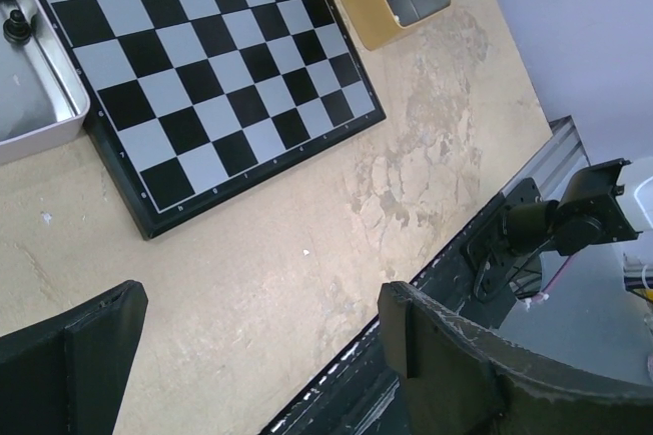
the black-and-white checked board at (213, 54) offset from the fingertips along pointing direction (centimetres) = 25.6
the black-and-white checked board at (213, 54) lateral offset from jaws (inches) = left 2.1
